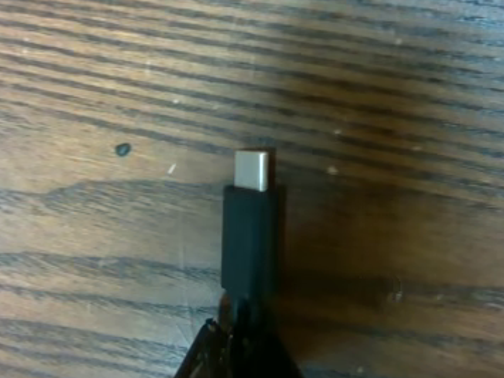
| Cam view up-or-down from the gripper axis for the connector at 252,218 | up |
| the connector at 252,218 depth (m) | 0.079 |
